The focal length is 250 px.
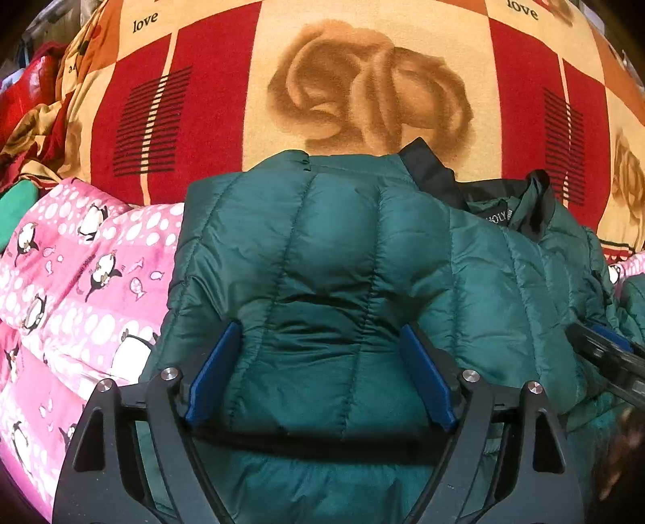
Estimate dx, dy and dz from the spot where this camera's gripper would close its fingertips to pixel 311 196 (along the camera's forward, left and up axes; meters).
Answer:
(0.009, 0.005, 0.074)

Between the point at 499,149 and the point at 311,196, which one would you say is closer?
the point at 311,196

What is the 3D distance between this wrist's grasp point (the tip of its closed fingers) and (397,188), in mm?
103

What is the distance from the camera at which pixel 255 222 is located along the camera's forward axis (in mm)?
127

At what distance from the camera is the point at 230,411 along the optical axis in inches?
3.25

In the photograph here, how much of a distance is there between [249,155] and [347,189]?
0.390 feet

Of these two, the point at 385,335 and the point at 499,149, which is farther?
the point at 499,149

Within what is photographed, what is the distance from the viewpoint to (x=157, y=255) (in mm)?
176

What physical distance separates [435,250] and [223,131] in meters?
0.22

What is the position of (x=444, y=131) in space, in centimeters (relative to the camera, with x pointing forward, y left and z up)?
(18.5, -11.6, 12.3)

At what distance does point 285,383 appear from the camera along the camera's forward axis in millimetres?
91

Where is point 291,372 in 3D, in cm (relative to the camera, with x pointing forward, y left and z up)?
(9.4, 1.2, -4.4)

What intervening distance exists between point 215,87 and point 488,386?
12.16 inches

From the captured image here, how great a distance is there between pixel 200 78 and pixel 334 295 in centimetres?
27.0

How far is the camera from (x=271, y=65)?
18.0cm

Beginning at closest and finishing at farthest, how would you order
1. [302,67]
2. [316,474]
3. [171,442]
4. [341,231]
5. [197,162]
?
[171,442] < [316,474] < [341,231] < [302,67] < [197,162]

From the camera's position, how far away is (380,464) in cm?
7.0

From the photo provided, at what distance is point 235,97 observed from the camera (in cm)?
19.4

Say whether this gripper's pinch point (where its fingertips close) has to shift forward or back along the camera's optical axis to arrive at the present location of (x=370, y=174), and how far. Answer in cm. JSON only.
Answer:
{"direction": "forward", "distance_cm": 4.7}

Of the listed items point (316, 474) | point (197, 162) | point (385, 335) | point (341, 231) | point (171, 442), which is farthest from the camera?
point (197, 162)

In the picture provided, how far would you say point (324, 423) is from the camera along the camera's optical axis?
0.08 metres

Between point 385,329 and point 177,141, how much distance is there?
0.27m

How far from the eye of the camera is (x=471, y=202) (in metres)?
0.17

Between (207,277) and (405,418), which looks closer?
(405,418)

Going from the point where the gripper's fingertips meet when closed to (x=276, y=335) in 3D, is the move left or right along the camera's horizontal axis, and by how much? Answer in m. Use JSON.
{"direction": "left", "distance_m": 0.018}

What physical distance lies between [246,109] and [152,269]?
0.552 ft

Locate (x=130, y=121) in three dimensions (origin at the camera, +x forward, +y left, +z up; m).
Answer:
(0.207, 0.241, 0.182)
